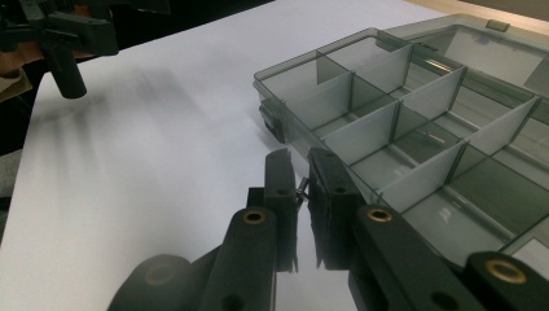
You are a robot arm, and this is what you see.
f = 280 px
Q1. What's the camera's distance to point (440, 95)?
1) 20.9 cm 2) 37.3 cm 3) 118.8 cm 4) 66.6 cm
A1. 1) 20.9 cm

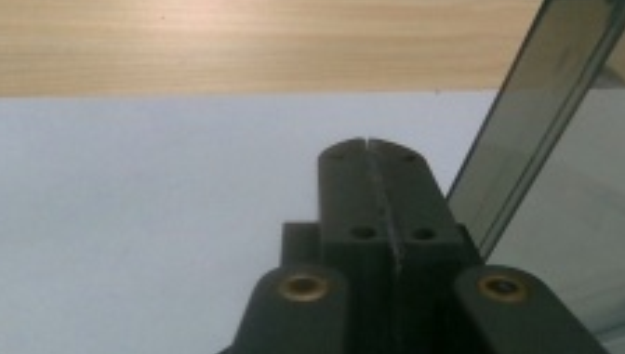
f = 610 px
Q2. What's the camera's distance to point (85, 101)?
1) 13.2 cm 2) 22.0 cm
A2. 2) 22.0 cm

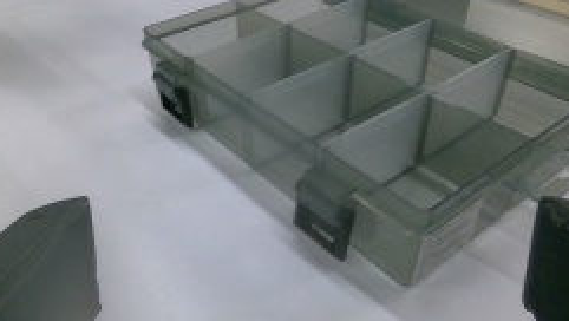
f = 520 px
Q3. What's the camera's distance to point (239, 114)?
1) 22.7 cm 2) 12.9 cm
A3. 1) 22.7 cm

